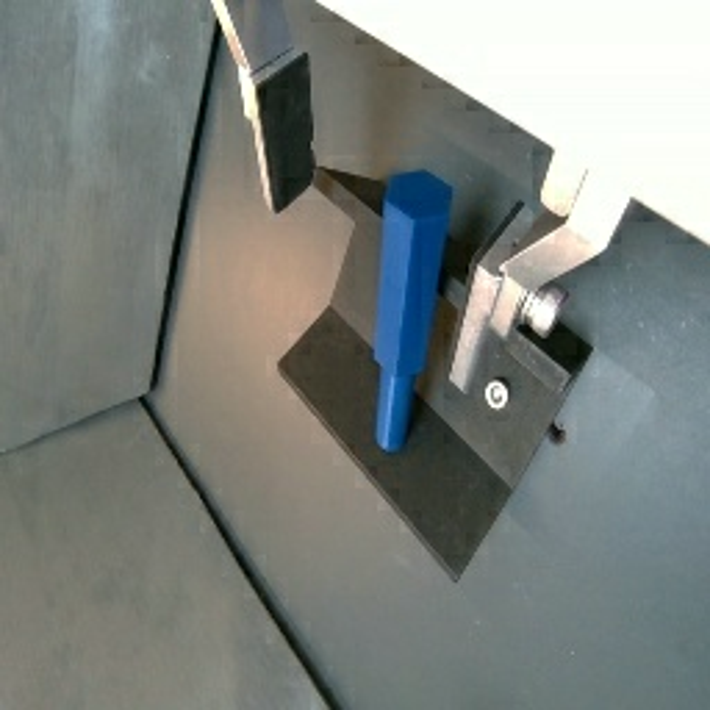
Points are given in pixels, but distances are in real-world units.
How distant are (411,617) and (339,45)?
0.24 m

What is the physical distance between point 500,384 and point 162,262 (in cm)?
26.5

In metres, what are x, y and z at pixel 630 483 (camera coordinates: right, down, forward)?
(0.114, 0.039, 0.172)

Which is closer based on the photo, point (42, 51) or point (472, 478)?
point (472, 478)

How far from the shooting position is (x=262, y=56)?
0.448ft

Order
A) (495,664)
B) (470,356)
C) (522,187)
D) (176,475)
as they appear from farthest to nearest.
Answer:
(176,475)
(495,664)
(522,187)
(470,356)

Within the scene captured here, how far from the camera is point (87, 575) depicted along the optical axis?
1.117ft

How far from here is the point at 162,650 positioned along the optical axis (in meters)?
0.31

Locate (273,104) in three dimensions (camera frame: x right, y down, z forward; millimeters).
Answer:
(-24, -62, 141)

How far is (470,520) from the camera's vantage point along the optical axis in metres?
0.19

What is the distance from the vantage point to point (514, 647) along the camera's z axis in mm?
209

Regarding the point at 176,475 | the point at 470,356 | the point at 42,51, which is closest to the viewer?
the point at 470,356

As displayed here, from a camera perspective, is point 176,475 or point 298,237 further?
point 176,475

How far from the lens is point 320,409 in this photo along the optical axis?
0.718 feet

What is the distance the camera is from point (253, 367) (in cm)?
30.3

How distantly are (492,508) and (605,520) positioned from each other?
1.79 inches

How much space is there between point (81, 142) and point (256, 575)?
0.871ft

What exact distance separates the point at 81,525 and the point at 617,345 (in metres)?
0.39

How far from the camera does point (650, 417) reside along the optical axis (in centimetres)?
16.6

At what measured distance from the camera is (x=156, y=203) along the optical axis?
0.32 m

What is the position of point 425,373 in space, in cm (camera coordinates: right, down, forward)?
(3.9, 0.7, 21.4)

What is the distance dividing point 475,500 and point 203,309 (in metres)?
0.23
